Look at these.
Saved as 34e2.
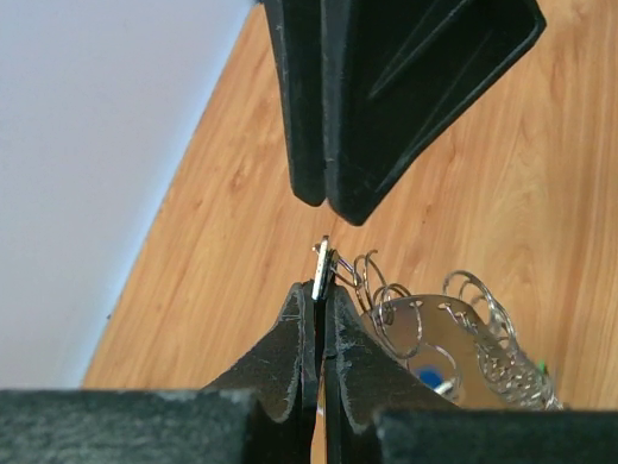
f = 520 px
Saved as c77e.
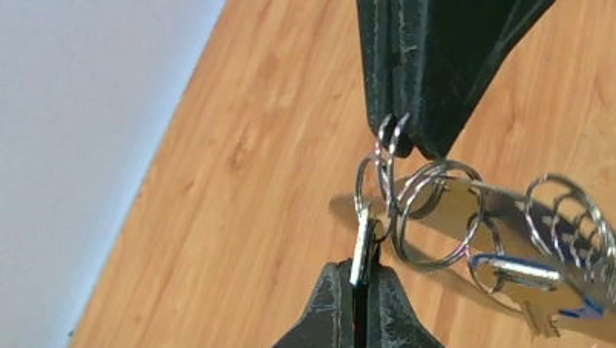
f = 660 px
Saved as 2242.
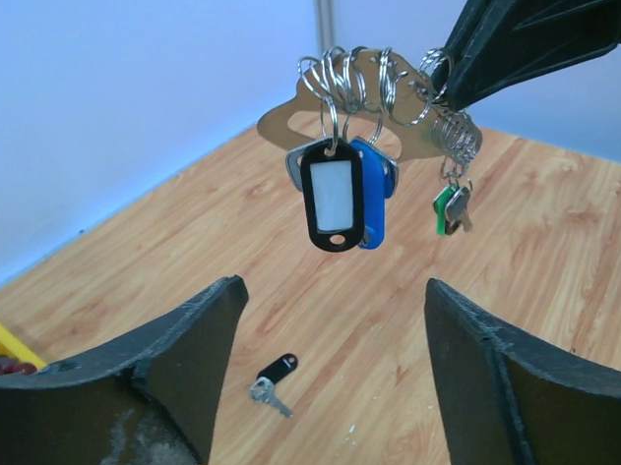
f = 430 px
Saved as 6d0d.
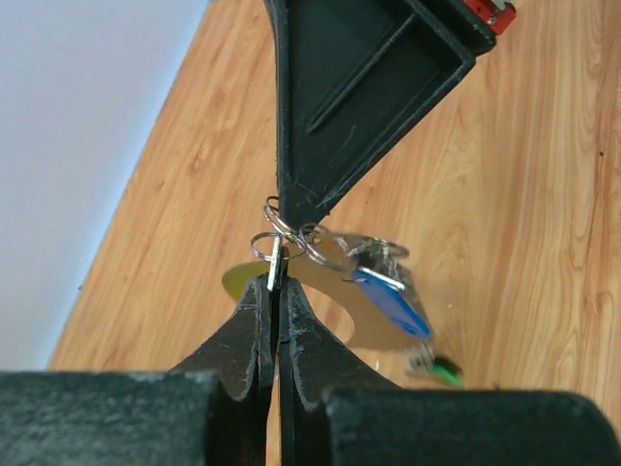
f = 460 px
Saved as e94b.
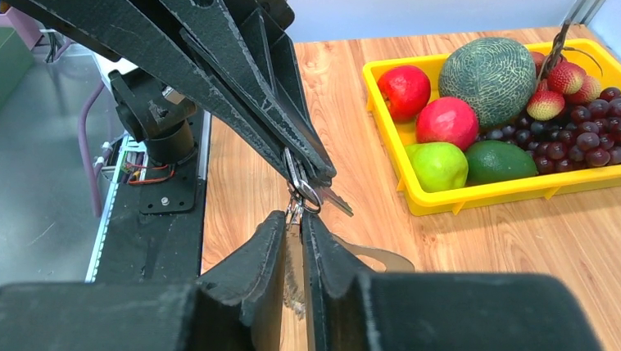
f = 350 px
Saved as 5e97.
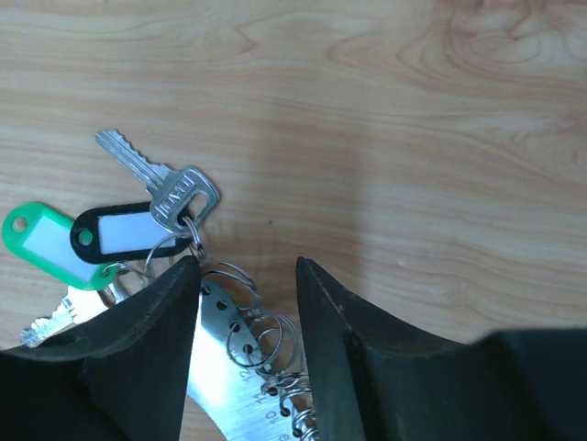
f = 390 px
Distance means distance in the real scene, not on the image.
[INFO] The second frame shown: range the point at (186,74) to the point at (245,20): 10.6 cm.
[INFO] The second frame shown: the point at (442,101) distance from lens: 12.5 cm.
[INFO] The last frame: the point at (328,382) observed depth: 10.4 cm.
